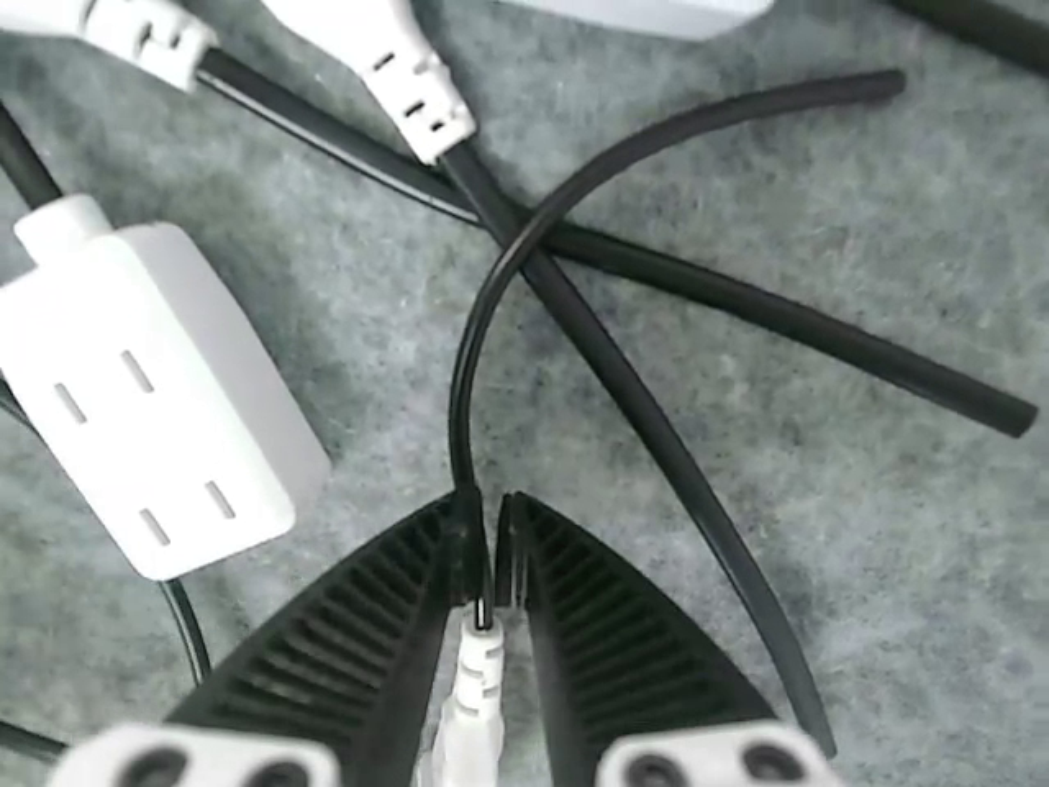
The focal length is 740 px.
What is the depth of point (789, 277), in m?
0.118
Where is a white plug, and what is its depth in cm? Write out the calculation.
Position in the image: (136, 364)
Edge pixels: (37, 212), (252, 545)
Apparent size = sqrt((252 - 37)^2 + (545 - 212)^2) = 396 px
Physical size: about 5.8 cm
Depth = focal length * physical size / apparent size = 740 * 5.8 / 396 = 10.8 cm
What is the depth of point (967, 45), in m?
0.106
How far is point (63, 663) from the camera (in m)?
0.151
